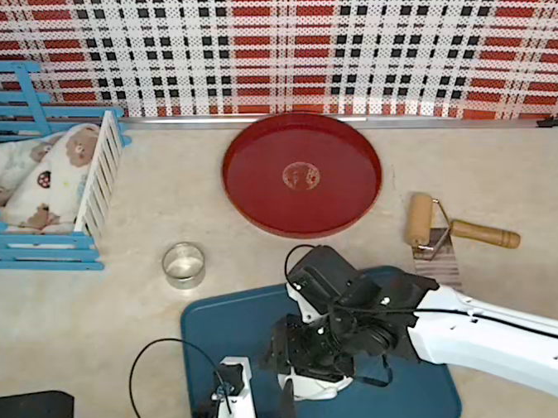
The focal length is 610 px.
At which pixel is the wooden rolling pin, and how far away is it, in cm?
(428, 225), 105.1 cm
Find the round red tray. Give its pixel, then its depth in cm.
(297, 176), 114.3 cm
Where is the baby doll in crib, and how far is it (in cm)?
(36, 183), 105.7 cm
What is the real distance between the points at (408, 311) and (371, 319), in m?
0.04
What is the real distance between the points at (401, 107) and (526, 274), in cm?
43.9
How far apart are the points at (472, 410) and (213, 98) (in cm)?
76.0
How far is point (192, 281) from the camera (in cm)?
99.3
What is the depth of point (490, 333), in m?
0.54
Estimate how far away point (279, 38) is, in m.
1.15
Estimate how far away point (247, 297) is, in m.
0.97
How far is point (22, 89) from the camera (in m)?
1.08
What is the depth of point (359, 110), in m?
1.29
